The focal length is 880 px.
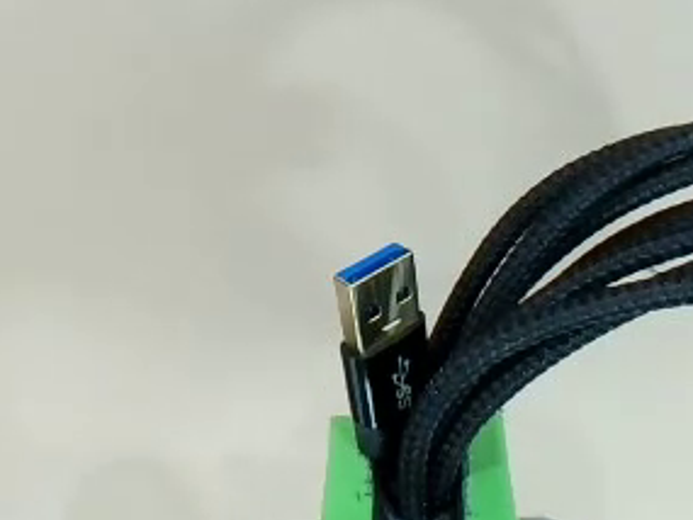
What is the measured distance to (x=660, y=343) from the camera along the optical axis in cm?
30.8

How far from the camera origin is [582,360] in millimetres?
315

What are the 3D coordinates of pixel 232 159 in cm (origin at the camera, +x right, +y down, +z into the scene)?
(-4.1, -3.6, 31.2)

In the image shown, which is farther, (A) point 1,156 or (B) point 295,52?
(A) point 1,156

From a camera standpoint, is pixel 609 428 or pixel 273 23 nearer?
pixel 273 23

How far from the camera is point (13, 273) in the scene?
34.0 centimetres

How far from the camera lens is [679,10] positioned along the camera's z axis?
10.66 inches

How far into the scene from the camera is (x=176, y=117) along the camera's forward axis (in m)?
0.309

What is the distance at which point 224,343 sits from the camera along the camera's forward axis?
0.335m

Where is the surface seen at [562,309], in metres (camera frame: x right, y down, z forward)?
(0.032, 0.007, 0.126)

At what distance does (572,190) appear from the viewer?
131 millimetres

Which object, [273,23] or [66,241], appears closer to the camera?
[273,23]

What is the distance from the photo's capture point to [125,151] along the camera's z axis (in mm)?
316

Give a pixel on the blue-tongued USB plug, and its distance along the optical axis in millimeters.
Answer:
(380,319), 136 millimeters

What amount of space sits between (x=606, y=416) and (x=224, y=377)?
0.148 meters

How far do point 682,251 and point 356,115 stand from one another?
18.2cm

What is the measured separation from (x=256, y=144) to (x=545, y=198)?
0.189 m

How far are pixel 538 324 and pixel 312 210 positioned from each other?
0.192 metres
